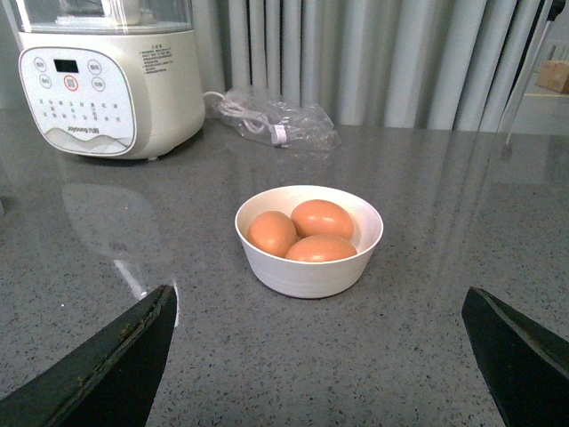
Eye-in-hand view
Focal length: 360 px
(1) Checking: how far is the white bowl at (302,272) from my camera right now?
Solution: Depth: 24.2 centimeters.
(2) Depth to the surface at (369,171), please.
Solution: I'd say 48.9 centimeters.
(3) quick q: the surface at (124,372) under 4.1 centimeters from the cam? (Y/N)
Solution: N
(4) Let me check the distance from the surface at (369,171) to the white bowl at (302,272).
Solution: My estimate is 28.7 centimeters.
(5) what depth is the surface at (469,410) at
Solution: Maybe 19.6 centimeters.
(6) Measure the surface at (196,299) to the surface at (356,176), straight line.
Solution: Roughly 28.8 centimeters.
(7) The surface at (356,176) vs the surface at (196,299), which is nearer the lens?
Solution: Looks like the surface at (196,299).
